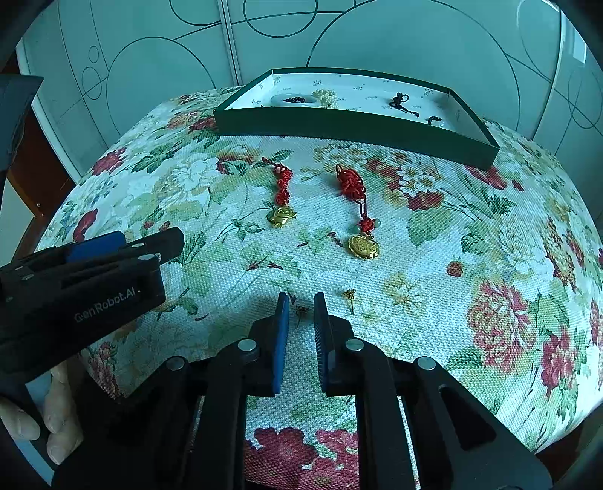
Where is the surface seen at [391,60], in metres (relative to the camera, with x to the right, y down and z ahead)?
(0.171, -0.347, 0.316)

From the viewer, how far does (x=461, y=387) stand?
0.05 metres

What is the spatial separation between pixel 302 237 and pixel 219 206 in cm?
7.7

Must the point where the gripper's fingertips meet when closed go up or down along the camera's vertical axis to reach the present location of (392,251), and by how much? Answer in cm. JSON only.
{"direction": "up", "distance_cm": 3.1}

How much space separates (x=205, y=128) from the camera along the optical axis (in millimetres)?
276

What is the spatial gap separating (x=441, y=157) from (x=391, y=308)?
183 millimetres

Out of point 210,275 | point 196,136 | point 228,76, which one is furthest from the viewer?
point 228,76

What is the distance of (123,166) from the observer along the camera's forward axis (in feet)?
0.85

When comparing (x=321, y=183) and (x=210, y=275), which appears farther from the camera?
(x=321, y=183)

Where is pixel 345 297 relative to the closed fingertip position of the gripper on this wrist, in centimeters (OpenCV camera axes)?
(2.4, -0.5, 0.2)

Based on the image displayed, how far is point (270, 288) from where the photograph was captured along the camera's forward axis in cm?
13.9

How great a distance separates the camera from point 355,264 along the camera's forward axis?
144mm

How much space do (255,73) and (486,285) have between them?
0.54m

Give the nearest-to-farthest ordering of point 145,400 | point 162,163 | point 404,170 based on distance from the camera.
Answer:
point 145,400
point 404,170
point 162,163

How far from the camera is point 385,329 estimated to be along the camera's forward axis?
11.8 cm

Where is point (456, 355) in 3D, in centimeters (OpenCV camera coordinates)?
(9.0, 6.6, 10.2)

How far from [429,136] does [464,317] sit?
0.17m

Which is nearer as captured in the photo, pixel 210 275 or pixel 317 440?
pixel 317 440

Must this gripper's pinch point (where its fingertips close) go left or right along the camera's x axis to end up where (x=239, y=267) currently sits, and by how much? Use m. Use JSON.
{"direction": "left", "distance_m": 0.042}

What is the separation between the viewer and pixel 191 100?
0.39m

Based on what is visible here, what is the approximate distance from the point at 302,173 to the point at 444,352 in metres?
0.18

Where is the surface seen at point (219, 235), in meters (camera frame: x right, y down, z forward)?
(-0.061, -0.006, 0.165)

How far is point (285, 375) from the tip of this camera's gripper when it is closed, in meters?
0.04

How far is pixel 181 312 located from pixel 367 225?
13.6 centimetres

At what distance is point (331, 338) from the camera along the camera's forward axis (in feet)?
0.27

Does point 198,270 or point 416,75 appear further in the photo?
point 416,75

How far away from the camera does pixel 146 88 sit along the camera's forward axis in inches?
17.50
